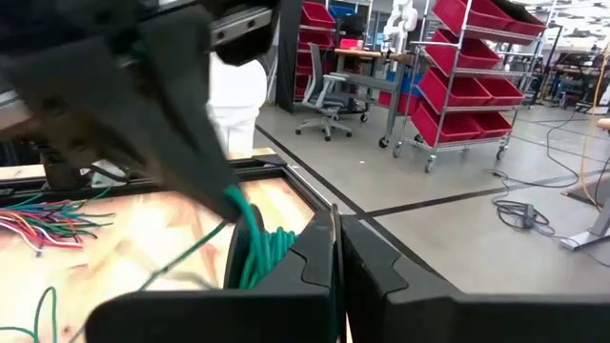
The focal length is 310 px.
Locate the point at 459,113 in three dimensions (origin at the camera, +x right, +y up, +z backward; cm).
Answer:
(149.5, 57.8, -298.5)

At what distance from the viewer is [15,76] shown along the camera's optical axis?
0.305ft

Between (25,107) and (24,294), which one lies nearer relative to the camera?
(25,107)

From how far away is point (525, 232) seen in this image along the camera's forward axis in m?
2.005

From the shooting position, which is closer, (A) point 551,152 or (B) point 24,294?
(B) point 24,294

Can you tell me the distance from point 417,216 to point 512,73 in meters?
2.008

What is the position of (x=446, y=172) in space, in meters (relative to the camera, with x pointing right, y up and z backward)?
(1.326, 0.002, -2.906)

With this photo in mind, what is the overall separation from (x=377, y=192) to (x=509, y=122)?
1.957 metres

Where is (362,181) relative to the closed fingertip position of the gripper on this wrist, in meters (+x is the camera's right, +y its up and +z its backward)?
(0.458, -0.051, -2.462)

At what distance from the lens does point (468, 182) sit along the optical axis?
2.729 m

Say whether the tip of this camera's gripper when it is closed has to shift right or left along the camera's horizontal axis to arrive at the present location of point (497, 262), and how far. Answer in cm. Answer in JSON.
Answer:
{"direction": "right", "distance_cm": 105.0}

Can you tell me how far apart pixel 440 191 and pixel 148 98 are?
2.661 m

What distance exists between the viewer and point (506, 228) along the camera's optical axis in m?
2.052

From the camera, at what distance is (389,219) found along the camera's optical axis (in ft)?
6.675

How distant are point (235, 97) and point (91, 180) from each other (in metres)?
1.298

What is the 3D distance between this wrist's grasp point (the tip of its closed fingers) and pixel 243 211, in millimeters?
36

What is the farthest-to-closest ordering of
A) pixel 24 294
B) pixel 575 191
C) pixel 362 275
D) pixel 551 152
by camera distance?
pixel 551 152 → pixel 575 191 → pixel 24 294 → pixel 362 275

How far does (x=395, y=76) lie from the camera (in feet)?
10.827

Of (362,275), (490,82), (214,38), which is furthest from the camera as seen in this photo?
(490,82)

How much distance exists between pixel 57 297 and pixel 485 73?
3291 mm

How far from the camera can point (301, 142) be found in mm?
3382

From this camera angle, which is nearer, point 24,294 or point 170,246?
point 24,294

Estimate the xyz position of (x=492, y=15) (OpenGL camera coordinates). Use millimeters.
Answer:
(1589, 1347, -2606)

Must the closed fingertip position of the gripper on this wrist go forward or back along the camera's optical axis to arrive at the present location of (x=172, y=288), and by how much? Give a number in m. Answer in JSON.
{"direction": "forward", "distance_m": 0.234}

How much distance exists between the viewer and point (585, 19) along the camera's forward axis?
4.544 meters

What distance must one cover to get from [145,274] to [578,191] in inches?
137.32

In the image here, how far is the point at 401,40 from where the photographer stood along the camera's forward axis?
308.2 cm
